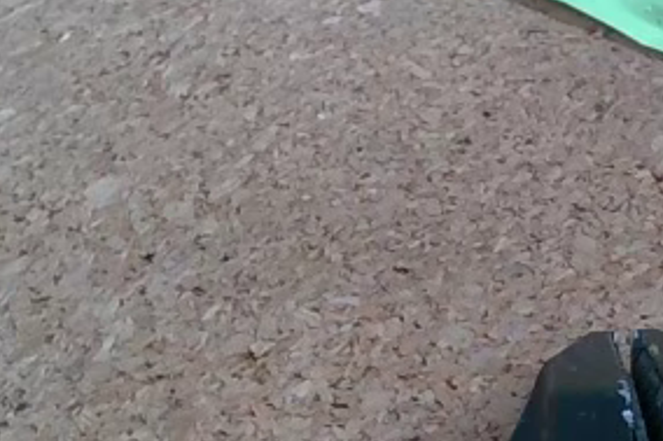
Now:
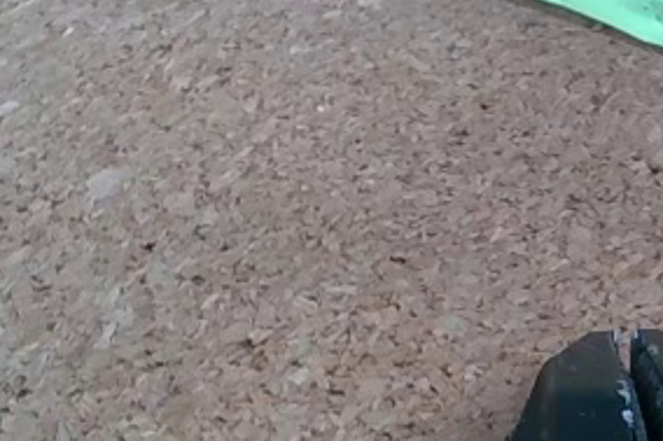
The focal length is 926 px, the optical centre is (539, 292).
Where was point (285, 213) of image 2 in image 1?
[287, 223]
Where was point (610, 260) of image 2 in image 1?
[615, 269]
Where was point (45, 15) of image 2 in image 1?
[41, 20]
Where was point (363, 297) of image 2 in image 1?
[366, 308]
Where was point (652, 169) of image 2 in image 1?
[656, 177]
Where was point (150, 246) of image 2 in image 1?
[149, 256]
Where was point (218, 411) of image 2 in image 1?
[220, 425]
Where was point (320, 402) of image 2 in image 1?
[324, 415]
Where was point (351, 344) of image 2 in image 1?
[354, 356]
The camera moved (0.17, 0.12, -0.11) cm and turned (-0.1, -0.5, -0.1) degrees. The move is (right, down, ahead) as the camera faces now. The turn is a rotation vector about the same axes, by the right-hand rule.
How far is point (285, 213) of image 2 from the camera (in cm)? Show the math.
In image 1: (287, 223)
Lens distortion: small
Without the rotation = (287, 223) rotated by (0.1, 0.5, 0.1) degrees = (296, 221)
Parallax in x = 296 - 285 = 11 px
Pixels from centre = 296 - 539 = -243 px
Depth = (focal length × move right - pixels from centre × move ahead) / parallax = (926 × 0.17 - (-243) × (-0.11)) / 11 = (157.42 - 26.73) / 11 = 130.69 / 11 = 11.9 cm
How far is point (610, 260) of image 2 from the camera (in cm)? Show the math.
In image 1: (615, 269)
Lens distortion: small
Without the rotation = (615, 269) rotated by (0.1, 0.5, 0.1) degrees = (623, 268)
Parallax in x = 623 - 610 = 13 px
Pixels from centre = 623 - 539 = 84 px
Depth = (focal length × move right - pixels from centre × move ahead) / parallax = (926 × 0.17 - 84 × (-0.11)) / 13 = (157.42 - (-9.24)) / 13 = 166.66 / 13 = 12.8 cm
